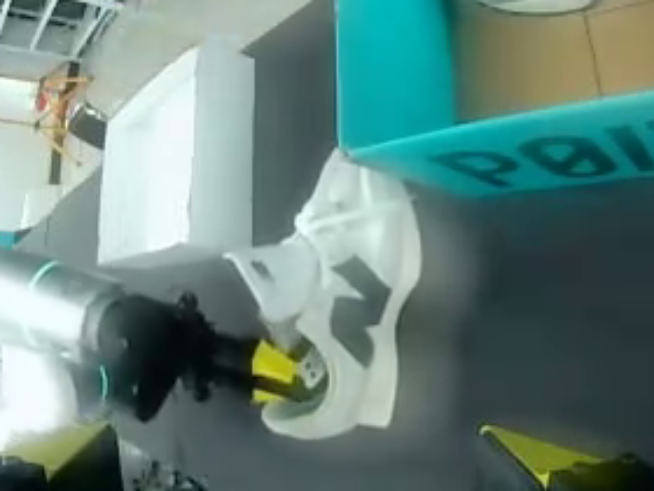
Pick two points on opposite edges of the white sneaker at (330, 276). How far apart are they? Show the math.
True size ~ 23.0 cm
Edges: (312, 194), (364, 424)
Size in the image = sqrt((364 - 312)**2 + (424 - 194)**2) = 236 px
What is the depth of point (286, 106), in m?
0.628
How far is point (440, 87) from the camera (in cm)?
40.8
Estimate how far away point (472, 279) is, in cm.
41.5
